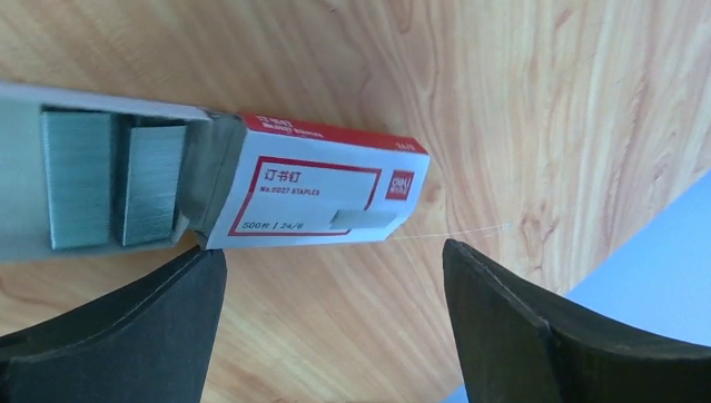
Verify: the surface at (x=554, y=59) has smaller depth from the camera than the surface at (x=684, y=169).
Yes

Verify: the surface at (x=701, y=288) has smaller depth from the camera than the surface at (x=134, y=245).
No

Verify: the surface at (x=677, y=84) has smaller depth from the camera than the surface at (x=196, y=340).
No

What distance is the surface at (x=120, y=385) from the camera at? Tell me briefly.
It's 8 cm away.

